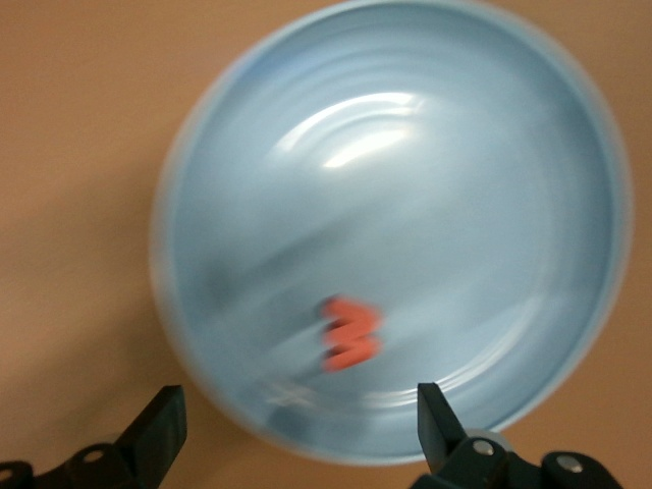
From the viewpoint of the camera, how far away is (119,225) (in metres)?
0.171

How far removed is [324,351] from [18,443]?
0.151m

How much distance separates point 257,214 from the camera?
0.568 ft

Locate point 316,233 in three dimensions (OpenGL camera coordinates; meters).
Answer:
(-0.005, 0.006, -0.179)

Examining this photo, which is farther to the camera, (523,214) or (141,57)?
(523,214)

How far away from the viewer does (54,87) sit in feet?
0.519

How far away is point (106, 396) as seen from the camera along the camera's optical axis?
186 mm

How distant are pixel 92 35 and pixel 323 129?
10.0cm

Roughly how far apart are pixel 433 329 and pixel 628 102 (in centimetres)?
14.3

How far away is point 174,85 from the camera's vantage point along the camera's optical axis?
164 mm

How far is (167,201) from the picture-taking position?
171 mm

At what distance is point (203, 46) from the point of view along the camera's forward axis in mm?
162

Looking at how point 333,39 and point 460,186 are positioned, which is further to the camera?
point 460,186

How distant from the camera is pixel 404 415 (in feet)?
0.634

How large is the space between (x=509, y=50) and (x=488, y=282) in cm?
10.3

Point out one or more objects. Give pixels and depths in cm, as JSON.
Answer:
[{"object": "blurred red letter", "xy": [349, 334], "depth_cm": 18.4}]

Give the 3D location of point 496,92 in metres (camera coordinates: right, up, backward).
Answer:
(0.073, 0.066, -0.169)
